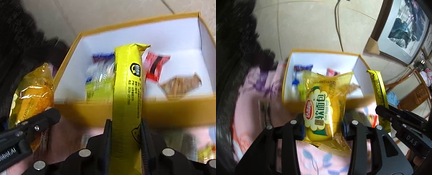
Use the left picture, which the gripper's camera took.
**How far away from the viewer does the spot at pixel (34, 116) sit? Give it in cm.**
~14.5 centimetres

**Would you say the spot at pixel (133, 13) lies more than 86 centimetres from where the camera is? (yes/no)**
no

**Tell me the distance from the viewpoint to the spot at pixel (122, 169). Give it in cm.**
~9.7 centimetres

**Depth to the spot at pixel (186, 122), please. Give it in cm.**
~23.5 centimetres

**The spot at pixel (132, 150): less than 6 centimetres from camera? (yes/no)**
no

